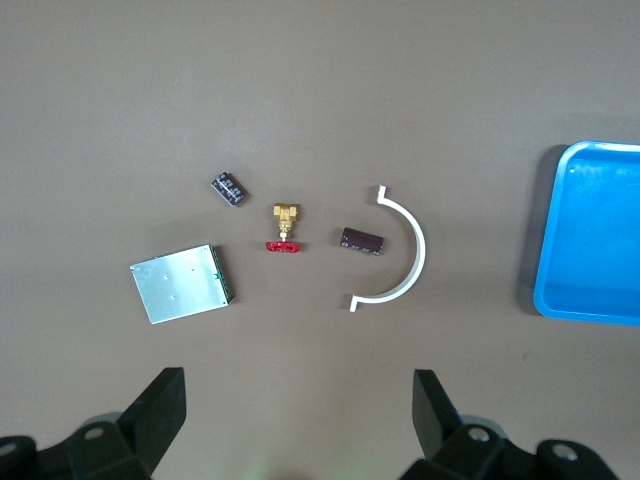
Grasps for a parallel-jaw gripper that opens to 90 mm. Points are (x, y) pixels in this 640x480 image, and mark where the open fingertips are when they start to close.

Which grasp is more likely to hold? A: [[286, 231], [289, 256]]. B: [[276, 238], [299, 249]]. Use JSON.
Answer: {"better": "A", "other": "finger_hits_object"}

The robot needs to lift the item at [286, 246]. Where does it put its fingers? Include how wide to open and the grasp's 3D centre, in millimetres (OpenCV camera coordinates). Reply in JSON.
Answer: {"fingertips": [[284, 257], [286, 231]], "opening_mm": 41, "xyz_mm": [-59, 0, 601]}

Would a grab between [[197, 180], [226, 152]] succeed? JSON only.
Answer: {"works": false, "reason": "misses"}

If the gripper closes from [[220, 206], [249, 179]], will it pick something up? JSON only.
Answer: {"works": true}

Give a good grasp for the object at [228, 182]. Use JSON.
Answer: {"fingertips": [[219, 199], [242, 178]]}

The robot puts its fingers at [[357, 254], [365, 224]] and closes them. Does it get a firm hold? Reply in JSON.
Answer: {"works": true}

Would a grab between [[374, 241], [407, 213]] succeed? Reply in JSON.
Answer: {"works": false, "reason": "finger_hits_object"}

